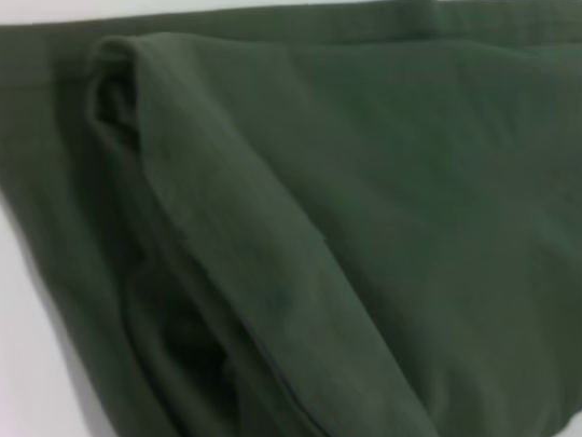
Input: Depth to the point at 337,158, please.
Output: 27.7cm
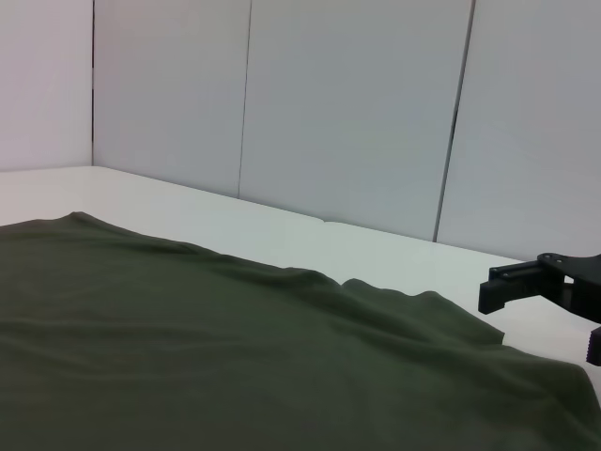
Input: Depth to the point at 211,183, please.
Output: 110.7cm
